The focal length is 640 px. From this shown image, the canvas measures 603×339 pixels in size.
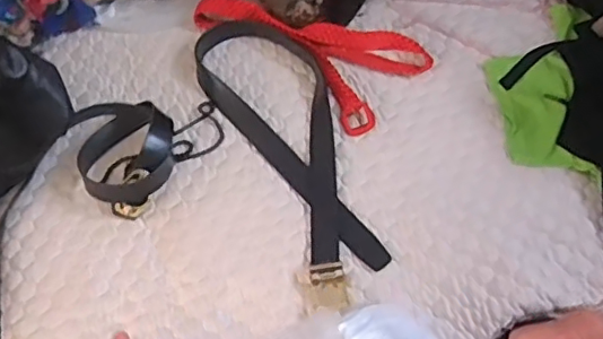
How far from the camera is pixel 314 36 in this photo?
2.868ft

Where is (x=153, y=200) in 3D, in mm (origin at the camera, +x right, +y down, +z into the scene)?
(-182, 38, 789)

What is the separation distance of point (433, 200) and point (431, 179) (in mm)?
32

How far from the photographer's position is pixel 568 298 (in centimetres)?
69.5

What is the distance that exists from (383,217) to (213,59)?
330 millimetres

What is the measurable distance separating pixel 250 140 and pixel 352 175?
0.462 ft

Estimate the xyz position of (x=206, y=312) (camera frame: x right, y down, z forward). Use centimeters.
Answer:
(-10.8, 16.1, 72.4)

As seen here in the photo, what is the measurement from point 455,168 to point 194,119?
0.341m

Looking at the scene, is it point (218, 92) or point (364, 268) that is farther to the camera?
point (218, 92)

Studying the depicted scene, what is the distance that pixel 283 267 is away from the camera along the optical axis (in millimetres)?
739

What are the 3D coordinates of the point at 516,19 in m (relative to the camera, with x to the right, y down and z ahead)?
(0.300, -0.209, 0.896)

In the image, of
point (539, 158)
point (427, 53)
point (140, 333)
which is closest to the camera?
point (140, 333)

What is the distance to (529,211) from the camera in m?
0.762

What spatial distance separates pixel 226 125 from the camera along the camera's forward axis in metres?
0.838

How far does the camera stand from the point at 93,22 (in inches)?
35.95

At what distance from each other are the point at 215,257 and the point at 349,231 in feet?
0.527

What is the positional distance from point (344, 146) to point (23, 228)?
15.98 inches

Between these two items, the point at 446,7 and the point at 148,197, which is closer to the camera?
the point at 148,197

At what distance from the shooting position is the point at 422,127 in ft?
2.697

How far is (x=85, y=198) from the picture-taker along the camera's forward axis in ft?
2.616

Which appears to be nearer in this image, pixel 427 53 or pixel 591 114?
pixel 591 114

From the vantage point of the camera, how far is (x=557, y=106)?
81.1 centimetres

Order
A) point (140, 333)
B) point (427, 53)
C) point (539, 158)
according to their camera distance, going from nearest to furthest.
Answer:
1. point (140, 333)
2. point (539, 158)
3. point (427, 53)
